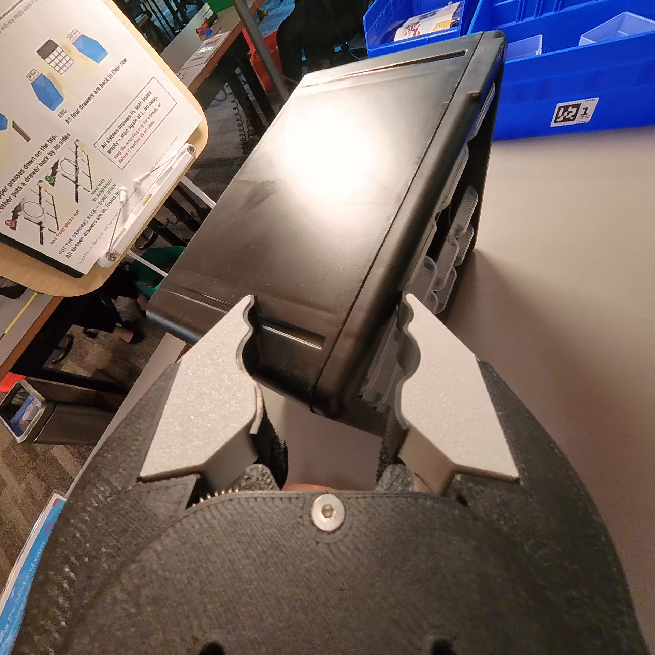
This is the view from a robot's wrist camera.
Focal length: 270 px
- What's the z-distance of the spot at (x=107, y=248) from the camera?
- Around 35.6 centimetres
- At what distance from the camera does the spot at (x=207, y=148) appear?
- Around 278.4 centimetres
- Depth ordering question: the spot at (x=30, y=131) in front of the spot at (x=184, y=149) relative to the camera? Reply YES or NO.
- YES
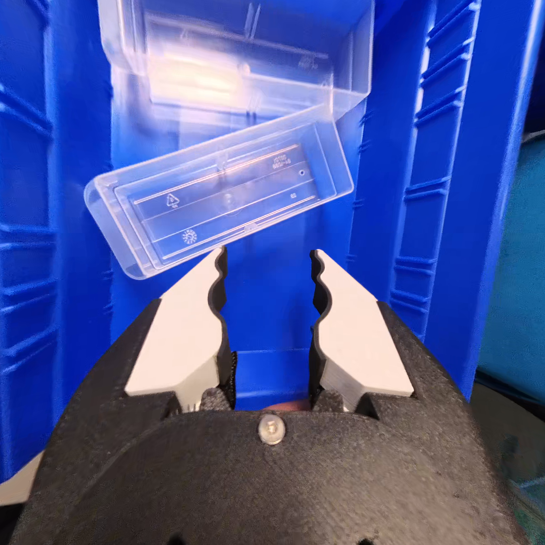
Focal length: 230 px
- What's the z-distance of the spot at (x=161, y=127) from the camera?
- Around 15.6 centimetres
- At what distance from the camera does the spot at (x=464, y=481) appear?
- Around 4.7 centimetres
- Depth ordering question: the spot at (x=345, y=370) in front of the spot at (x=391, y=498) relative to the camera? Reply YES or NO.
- NO
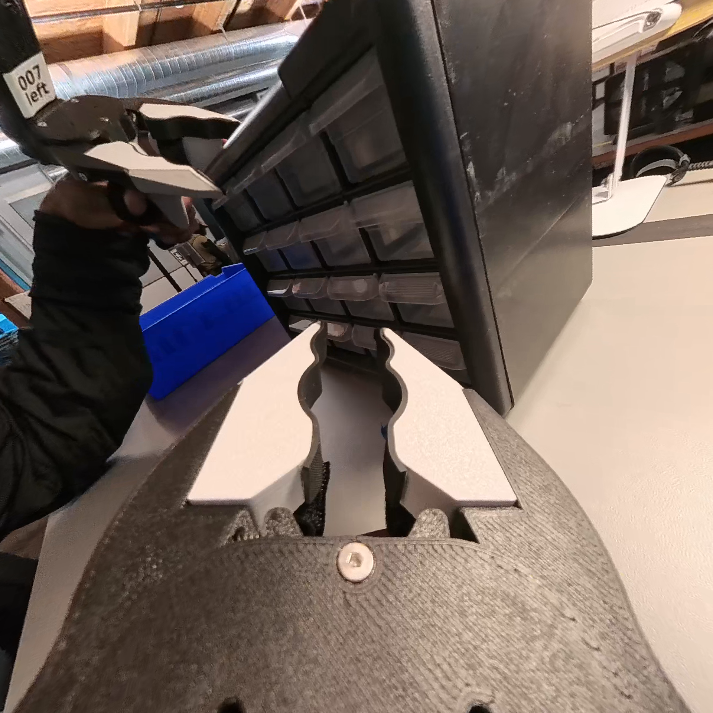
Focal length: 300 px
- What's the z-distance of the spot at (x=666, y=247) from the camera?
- Around 26.7 centimetres
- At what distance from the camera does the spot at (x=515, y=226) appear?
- Around 15.1 centimetres
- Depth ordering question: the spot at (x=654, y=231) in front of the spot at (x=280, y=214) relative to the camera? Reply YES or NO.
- NO
